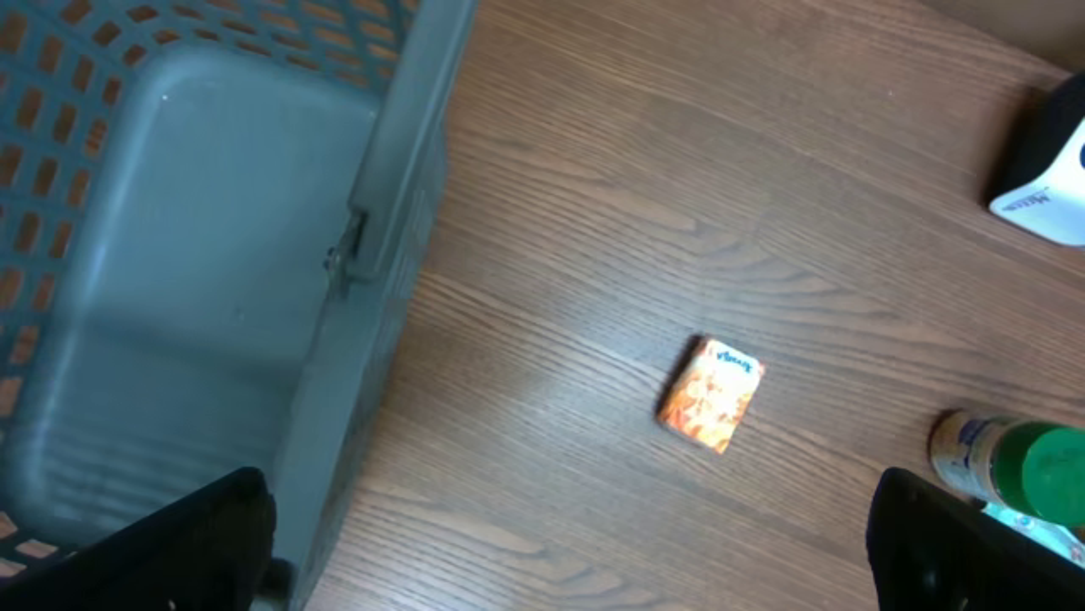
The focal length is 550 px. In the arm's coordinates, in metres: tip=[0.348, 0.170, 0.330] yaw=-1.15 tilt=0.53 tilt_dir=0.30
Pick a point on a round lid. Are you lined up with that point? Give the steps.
Round lid: at (1053, 467)
Spot straight below the gripper: (511, 378)
Offset right in the image ~ 0.360 m
Offset up in the image ~ -0.052 m
Image right, in the arm's axes = (cos(yaw), sin(yaw)) = (cos(-1.15), sin(-1.15)) = (0.408, -0.913)
Image up, in the arm's axes = (-sin(yaw), cos(yaw)) = (0.913, 0.408)
Move = offset right * image right + offset up * image up = 0.360 * (0.408, -0.913) + (-0.052) * (0.913, 0.408) = (0.099, -0.350) m
Goal = tip + move = (0.348, 0.170) + (0.099, -0.350) = (0.447, -0.180) m
Distance to move = sqrt(0.099**2 + (-0.350)**2) = 0.364 m
Lined up (within 0.02 m)? 0.364 >= 0.02, so no
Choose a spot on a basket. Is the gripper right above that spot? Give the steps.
Basket: at (224, 124)
Spot straight below the gripper: (511, 378)
Offset right in the image ~ -0.218 m
Offset up in the image ~ 0.186 m
Image right, in the arm's axes = (cos(yaw), sin(yaw)) = (cos(-1.15), sin(-1.15)) = (0.408, -0.913)
Image up, in the arm's axes = (-sin(yaw), cos(yaw)) = (0.913, 0.408)
Move = offset right * image right + offset up * image up = -0.218 * (0.408, -0.913) + 0.186 * (0.913, 0.408) = (0.081, 0.275) m
Goal = tip + move = (0.348, 0.170) + (0.081, 0.275) = (0.429, 0.445) m
Distance to move = sqrt(0.081**2 + 0.275**2) = 0.287 m
Lined up (within 0.02 m)? 0.287 >= 0.02, so no
